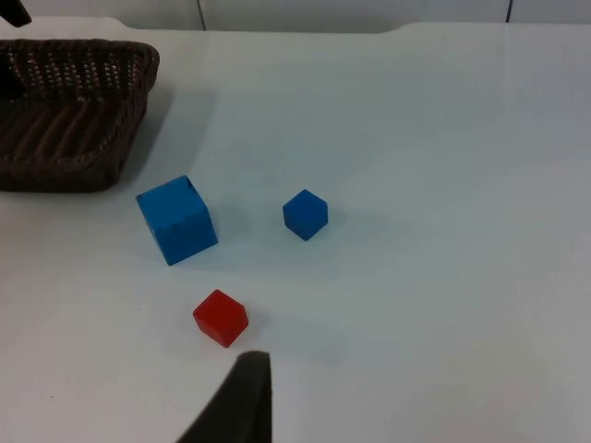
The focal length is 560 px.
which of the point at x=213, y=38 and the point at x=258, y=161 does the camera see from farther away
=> the point at x=213, y=38
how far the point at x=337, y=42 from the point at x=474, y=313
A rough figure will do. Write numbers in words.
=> forty-two centimetres
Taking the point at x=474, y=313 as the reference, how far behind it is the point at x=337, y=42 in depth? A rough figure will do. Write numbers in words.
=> twenty-seven centimetres
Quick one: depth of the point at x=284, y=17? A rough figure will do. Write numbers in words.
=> seventy-six centimetres
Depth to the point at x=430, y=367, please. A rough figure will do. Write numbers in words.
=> forty-two centimetres
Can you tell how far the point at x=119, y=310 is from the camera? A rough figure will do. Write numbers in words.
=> forty-eight centimetres
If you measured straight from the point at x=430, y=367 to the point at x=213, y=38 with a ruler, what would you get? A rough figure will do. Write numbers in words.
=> fifty-three centimetres
